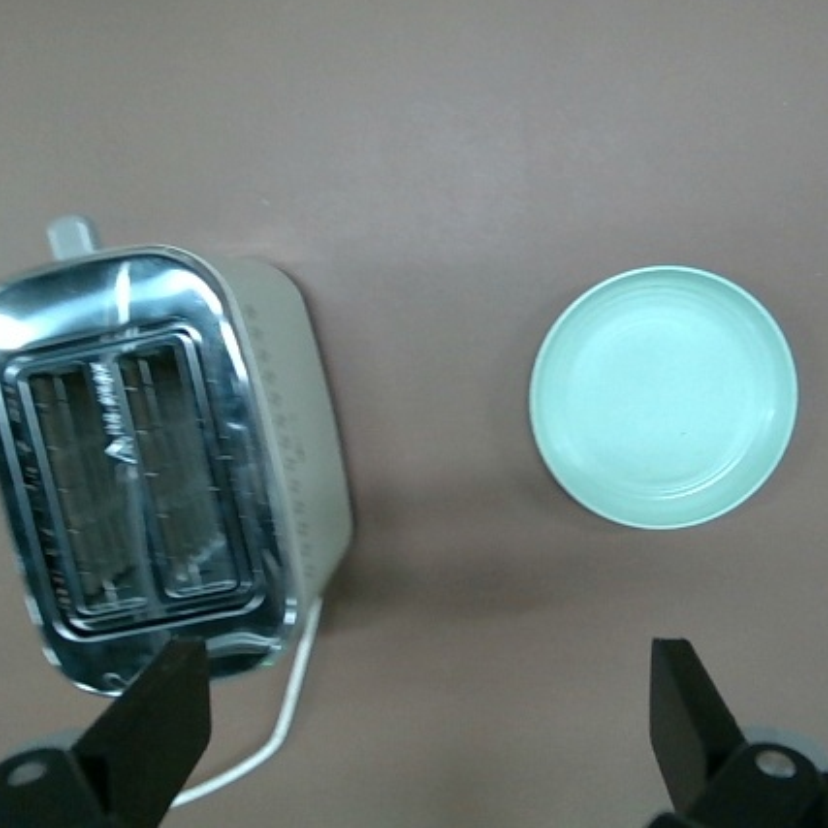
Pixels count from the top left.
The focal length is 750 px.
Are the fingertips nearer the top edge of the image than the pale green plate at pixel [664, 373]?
no
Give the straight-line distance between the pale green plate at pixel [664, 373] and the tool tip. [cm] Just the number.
44.5
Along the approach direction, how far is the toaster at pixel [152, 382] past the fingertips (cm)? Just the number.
26.0
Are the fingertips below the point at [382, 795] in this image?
no
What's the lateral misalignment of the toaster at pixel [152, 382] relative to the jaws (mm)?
174 left
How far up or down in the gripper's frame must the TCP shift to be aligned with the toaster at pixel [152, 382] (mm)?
33 up
